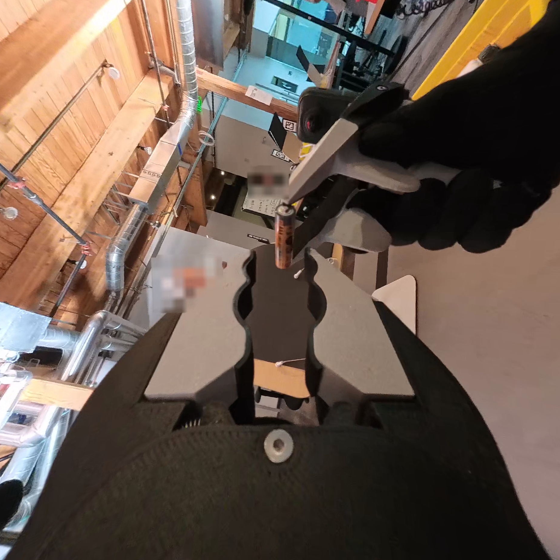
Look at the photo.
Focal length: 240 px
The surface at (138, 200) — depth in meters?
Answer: 3.31
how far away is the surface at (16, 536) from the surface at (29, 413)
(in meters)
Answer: 1.87
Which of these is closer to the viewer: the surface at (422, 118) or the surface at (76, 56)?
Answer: surface at (422, 118)
